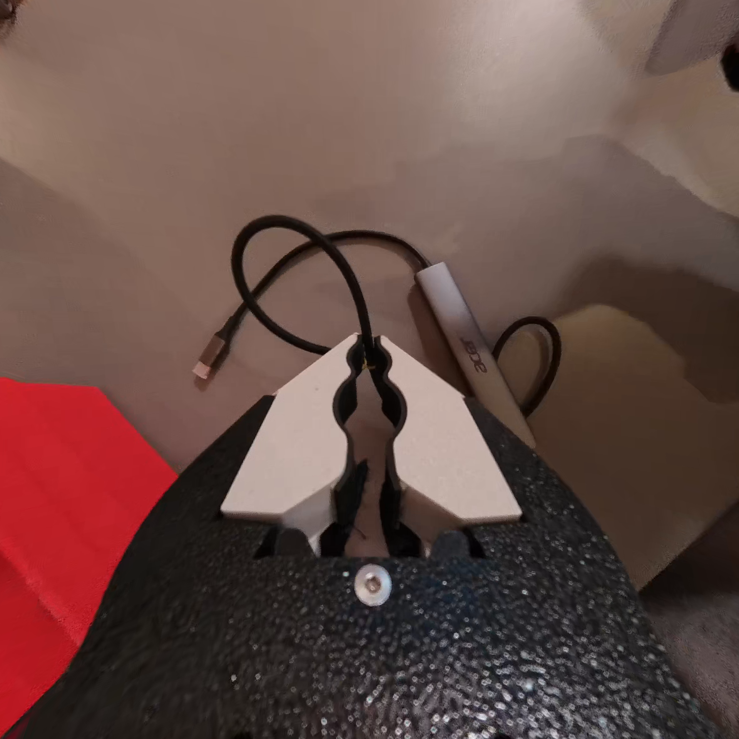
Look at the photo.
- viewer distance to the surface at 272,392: 8.2 inches.
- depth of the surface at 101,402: 8.2 inches.
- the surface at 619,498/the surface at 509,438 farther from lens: The surface at 619,498.
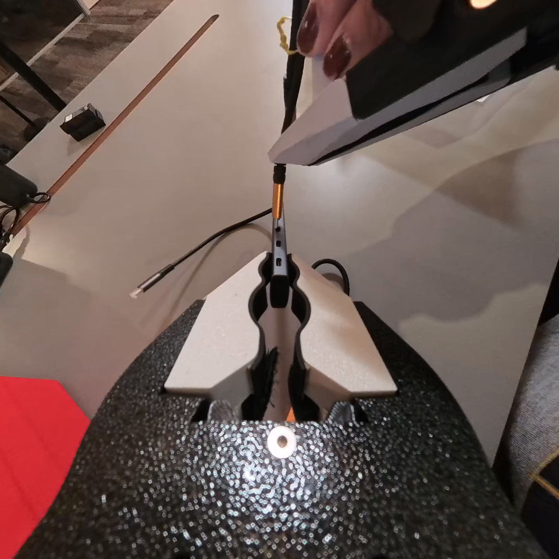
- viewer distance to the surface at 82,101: 17.5 inches.
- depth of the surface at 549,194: 8.0 inches.
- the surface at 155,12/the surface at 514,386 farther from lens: The surface at 155,12.
